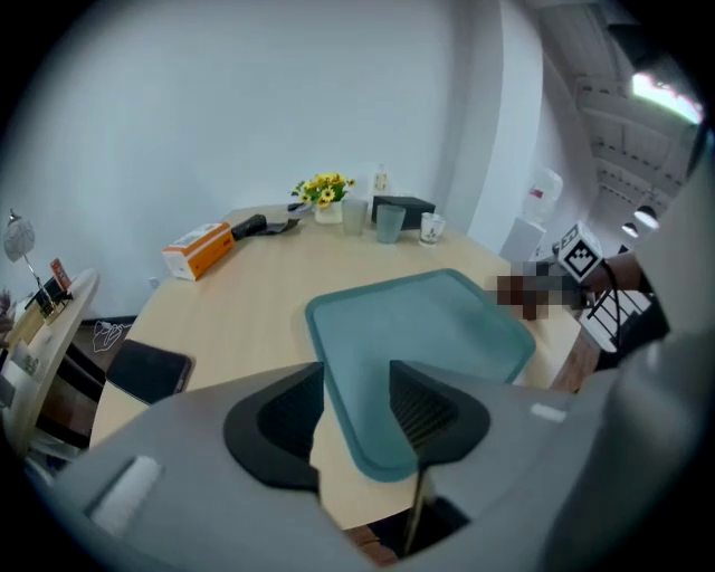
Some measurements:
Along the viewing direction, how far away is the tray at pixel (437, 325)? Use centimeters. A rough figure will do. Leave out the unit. 25
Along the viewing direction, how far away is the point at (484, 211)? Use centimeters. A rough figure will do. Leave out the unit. 89
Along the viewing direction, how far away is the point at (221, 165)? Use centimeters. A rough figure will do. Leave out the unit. 58
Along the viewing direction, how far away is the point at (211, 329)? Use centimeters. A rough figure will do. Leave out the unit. 20
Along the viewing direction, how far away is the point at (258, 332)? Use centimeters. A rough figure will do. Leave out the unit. 21
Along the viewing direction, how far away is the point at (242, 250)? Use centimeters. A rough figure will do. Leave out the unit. 38
